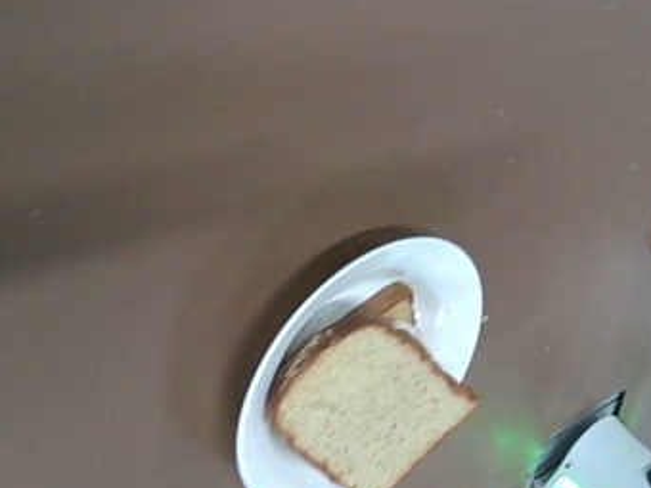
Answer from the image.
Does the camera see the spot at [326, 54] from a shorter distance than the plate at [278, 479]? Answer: Yes
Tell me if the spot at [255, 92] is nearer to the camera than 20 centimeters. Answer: No
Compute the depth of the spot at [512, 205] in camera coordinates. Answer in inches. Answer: 24.0
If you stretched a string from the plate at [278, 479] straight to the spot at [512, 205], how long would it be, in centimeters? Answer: 28.6
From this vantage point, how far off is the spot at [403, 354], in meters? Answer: 0.489
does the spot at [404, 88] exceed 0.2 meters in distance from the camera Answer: Yes
